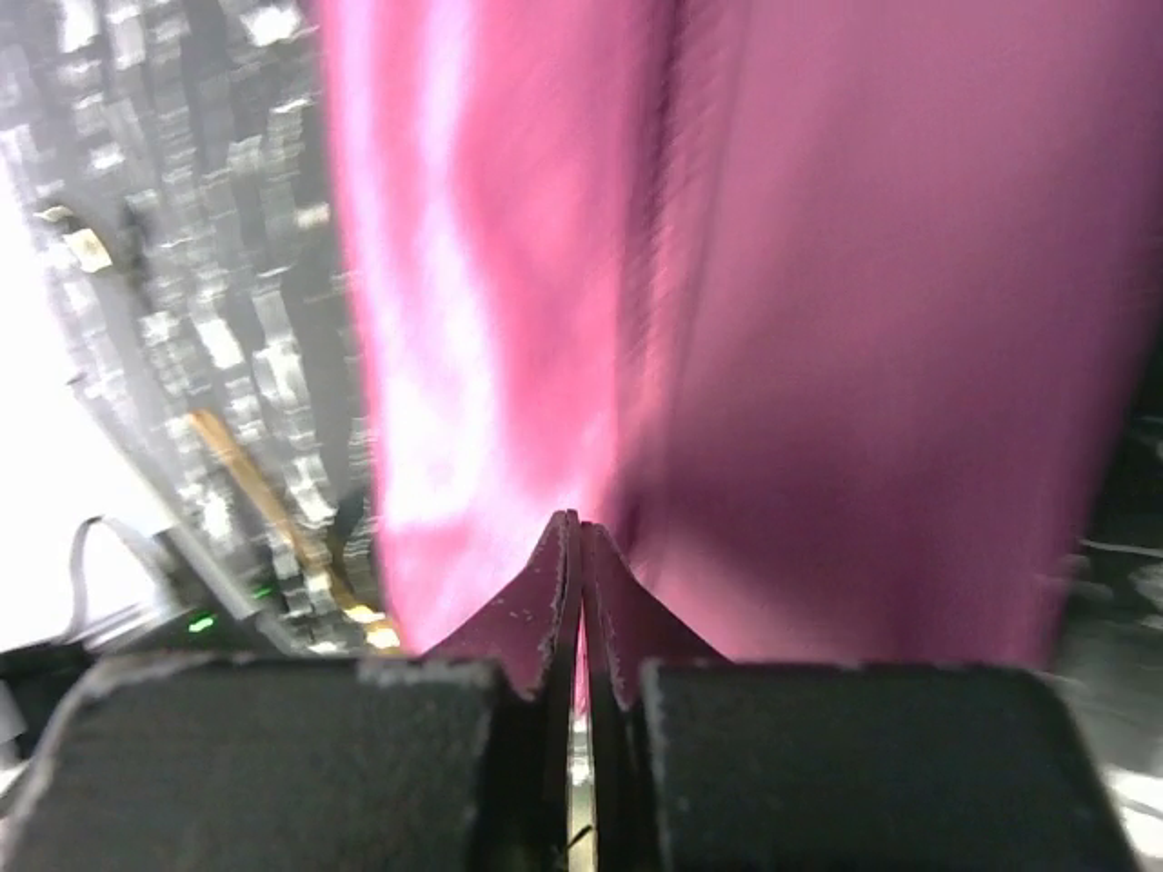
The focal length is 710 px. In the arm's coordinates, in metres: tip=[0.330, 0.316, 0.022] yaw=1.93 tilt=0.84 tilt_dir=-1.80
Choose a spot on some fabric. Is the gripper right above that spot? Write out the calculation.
Fabric: at (773, 286)
Going straight down, the gripper lands at: (614, 516)
Gap right in the picture ≈ 0.032 m
Gap up in the picture ≈ 0.055 m
Picture right, in the arm's axes = (cos(yaw), sin(yaw)) = (cos(1.93), sin(1.93)) = (-0.352, 0.936)
Picture up, in the arm's axes = (-sin(yaw), cos(yaw)) = (-0.936, -0.352)
Move = gap right × picture right + gap up × picture up = 0.032 × (-0.352, 0.936) + 0.055 × (-0.936, -0.352) = (-0.063, 0.011) m
New position = tip + move = (0.330, 0.316) + (-0.063, 0.011) = (0.267, 0.327) m
Distance to move = √((-0.063)² + 0.011²) = 0.064 m
Lined up (within 0.02 m)? 0.064 ≥ 0.02, so no
